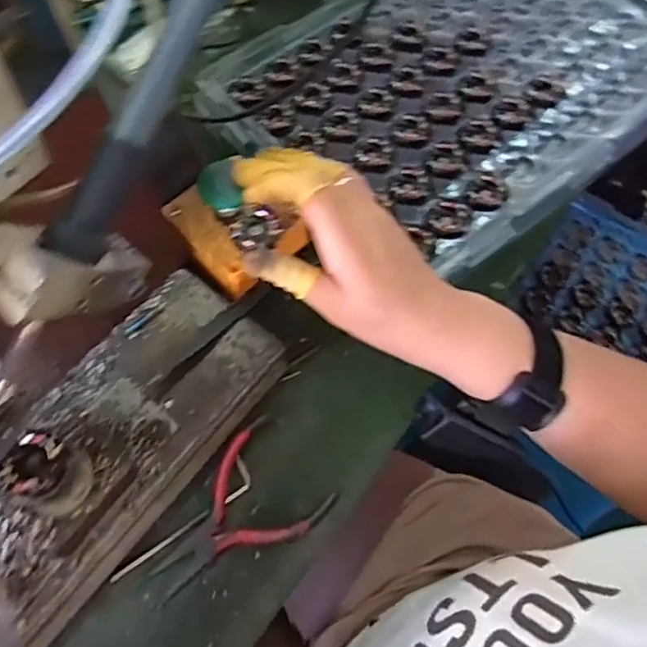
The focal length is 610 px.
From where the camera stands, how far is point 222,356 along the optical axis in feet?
1.275

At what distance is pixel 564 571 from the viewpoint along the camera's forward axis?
31.6cm

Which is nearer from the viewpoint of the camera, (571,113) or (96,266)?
(96,266)

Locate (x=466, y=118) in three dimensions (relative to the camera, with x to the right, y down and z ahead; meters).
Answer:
(0.112, -0.170, 0.497)

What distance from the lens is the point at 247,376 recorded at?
0.383 metres

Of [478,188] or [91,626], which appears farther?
[478,188]

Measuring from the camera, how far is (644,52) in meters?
0.561

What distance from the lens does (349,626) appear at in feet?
1.753

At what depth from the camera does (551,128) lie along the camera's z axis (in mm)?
508

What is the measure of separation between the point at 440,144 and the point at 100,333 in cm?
29.5

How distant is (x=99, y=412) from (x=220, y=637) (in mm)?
148

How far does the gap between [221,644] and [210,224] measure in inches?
10.06

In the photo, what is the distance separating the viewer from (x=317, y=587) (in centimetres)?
60.1

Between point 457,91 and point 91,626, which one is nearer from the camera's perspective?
point 91,626

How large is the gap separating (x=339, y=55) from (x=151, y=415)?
354 millimetres

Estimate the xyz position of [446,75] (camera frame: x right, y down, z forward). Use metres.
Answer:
(0.103, -0.217, 0.521)

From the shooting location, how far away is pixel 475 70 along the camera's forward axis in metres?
0.525

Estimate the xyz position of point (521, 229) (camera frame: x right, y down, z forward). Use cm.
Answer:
(13.9, -7.2, 45.9)

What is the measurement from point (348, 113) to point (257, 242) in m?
0.192

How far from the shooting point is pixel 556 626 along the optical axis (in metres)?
0.289

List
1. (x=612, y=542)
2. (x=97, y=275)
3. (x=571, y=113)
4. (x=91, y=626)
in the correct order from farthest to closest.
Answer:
(x=571, y=113) → (x=91, y=626) → (x=612, y=542) → (x=97, y=275)

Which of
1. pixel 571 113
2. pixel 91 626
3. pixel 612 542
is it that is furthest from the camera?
pixel 571 113

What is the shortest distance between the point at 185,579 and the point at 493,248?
301mm
